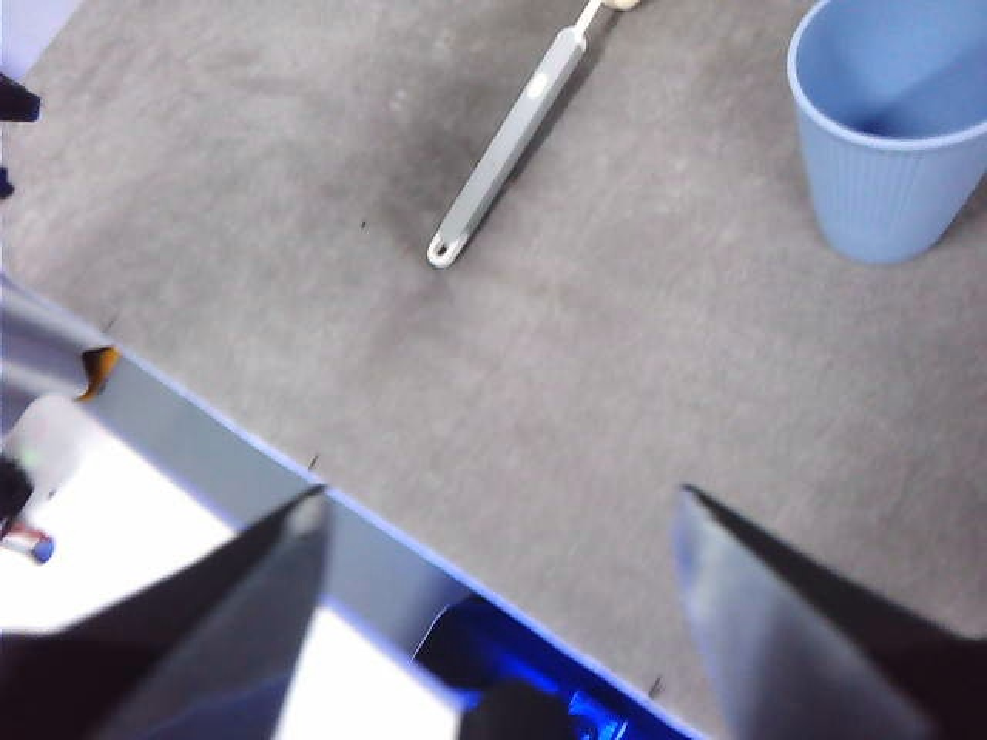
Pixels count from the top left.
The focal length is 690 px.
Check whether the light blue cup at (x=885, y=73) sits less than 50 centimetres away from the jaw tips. yes
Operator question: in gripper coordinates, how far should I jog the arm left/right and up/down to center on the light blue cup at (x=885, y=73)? right: 16.1 centimetres and up: 8.2 centimetres
